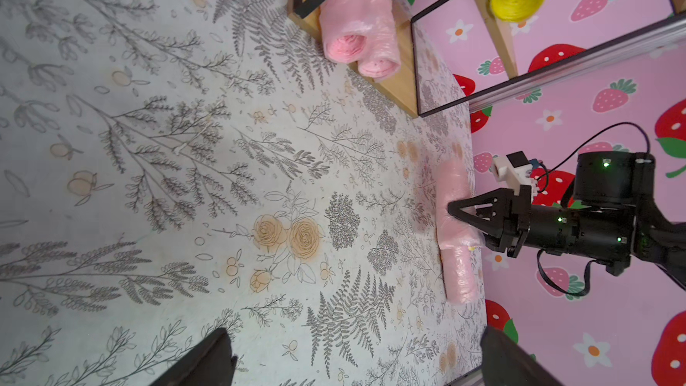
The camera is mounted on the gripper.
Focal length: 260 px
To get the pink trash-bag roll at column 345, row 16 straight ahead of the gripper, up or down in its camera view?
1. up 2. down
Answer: 1
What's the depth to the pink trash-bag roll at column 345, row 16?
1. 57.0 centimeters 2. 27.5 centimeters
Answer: 2
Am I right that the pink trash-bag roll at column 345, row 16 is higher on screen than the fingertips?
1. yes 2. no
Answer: 1
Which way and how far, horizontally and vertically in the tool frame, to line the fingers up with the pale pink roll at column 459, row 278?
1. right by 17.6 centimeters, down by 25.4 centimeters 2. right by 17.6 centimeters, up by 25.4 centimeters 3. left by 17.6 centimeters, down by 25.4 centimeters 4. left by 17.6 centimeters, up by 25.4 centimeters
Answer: 1
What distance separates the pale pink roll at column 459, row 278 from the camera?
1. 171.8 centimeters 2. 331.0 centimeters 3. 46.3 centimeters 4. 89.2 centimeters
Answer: 3
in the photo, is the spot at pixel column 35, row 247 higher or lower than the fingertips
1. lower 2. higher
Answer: 2
